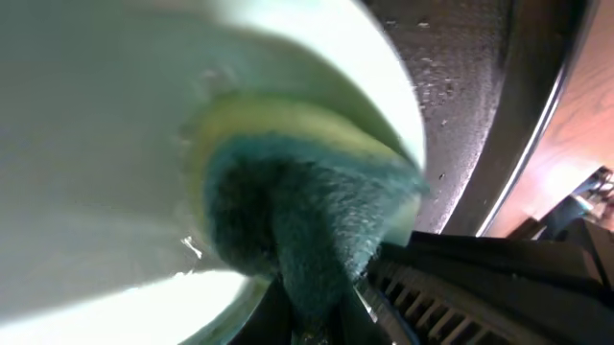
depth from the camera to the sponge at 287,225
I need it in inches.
3.1 inches.
